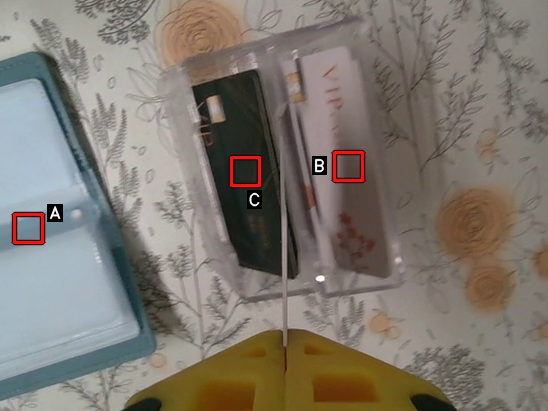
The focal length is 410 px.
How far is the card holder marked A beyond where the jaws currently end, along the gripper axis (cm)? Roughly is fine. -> 10 cm.
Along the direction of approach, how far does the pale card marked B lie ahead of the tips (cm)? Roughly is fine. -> 8 cm.
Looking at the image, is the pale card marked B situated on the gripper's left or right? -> Right.
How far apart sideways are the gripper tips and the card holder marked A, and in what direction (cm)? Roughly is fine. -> 12 cm to the left.
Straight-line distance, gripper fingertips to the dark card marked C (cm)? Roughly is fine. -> 9 cm.
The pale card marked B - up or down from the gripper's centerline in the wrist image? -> Up.
